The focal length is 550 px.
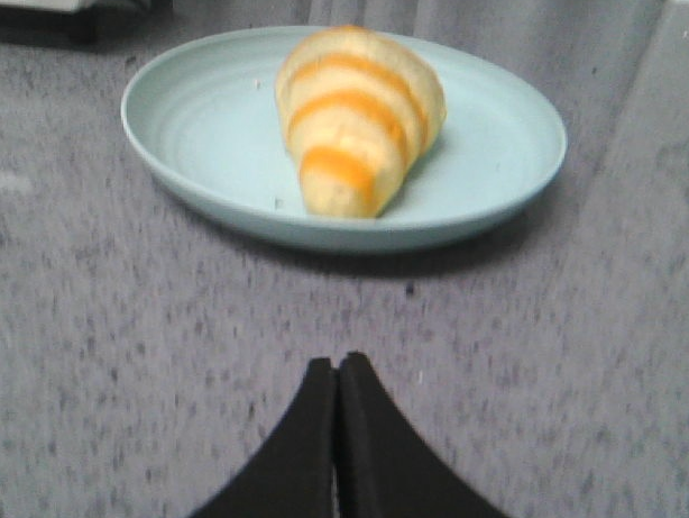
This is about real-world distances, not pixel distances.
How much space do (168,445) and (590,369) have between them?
5.11 inches

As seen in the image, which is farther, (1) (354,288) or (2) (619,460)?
(1) (354,288)

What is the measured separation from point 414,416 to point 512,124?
184 mm

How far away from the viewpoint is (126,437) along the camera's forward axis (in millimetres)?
147

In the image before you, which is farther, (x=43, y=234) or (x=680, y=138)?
(x=680, y=138)

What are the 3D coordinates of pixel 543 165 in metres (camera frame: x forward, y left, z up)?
(0.242, -0.087, 0.041)

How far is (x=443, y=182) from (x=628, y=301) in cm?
9.3

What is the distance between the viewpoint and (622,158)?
29.5 cm

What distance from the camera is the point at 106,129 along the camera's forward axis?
0.901ft

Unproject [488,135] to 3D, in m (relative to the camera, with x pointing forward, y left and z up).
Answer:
(0.289, -0.076, 0.065)

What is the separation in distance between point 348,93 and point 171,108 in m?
0.098

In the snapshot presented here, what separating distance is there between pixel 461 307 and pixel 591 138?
17.5cm

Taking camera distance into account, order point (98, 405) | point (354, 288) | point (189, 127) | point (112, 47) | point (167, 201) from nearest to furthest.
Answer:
point (98, 405), point (354, 288), point (167, 201), point (189, 127), point (112, 47)

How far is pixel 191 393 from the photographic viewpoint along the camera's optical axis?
0.159m

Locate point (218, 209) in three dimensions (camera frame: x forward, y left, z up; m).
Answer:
(0.195, 0.045, 0.018)

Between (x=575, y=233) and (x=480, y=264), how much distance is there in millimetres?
52

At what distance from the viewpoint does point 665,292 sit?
211mm

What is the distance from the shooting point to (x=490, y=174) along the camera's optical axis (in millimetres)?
262

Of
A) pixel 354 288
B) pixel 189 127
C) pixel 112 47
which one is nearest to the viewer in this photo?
pixel 354 288

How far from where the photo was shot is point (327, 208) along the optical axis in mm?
208

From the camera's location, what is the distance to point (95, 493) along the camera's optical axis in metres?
0.135

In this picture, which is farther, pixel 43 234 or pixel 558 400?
pixel 43 234

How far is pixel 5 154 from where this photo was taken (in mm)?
248
